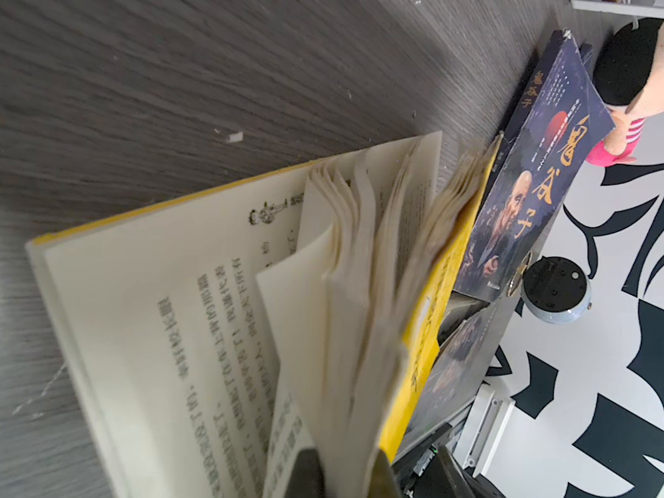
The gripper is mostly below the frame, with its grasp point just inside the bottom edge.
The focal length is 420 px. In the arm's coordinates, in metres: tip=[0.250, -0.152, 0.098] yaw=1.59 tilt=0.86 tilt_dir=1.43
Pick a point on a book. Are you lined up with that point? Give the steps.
Book: pixel (566, 118)
Going straight down, the gripper lands at: (136, 296)
Offset right in the picture ≈ 0.377 m
Offset up in the picture ≈ -0.031 m, ignoring height (the point only appears above the landing spot because of the viewpoint)
Picture right, in the arm's axes = (cos(yaw), sin(yaw)) = (cos(1.59), sin(1.59)) = (-0.019, 1.000)
Picture up, in the arm's axes = (-sin(yaw), cos(yaw)) = (-1.000, -0.019)
Move = offset right * picture right + offset up * picture up = 0.377 * (-0.019, 1.000) + (-0.031) * (-1.000, -0.019) = (0.024, 0.378) m
New position = tip + move = (0.250, -0.152) + (0.024, 0.378) = (0.274, 0.226) m
Distance to move = sqrt(0.024^2 + 0.378^2) = 0.379 m
Lined up (within 0.02 m)? 0.379 >= 0.02, so no
